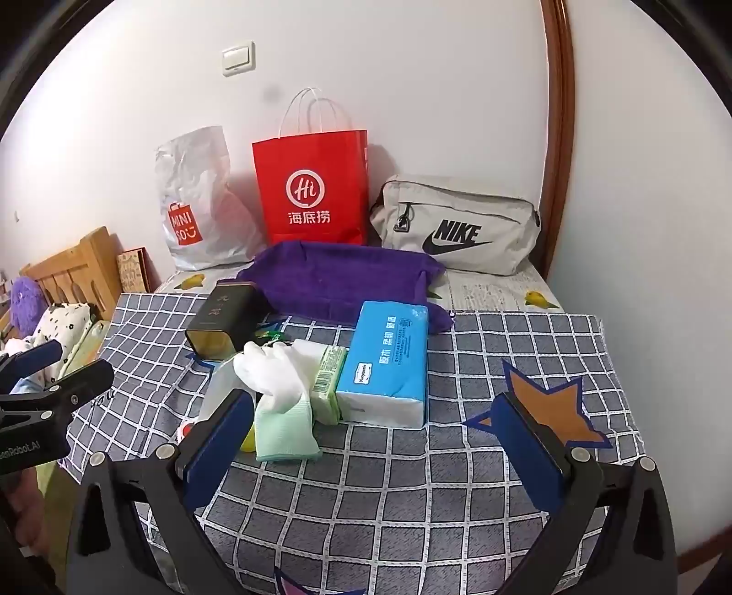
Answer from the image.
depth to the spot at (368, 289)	50.1 centimetres
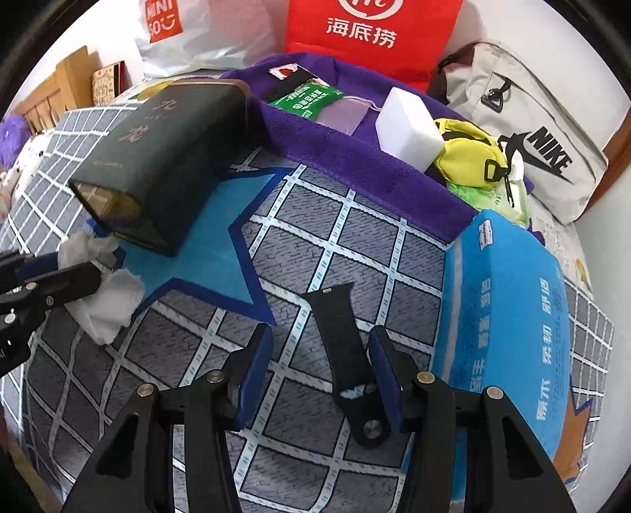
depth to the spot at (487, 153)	14.2 centimetres
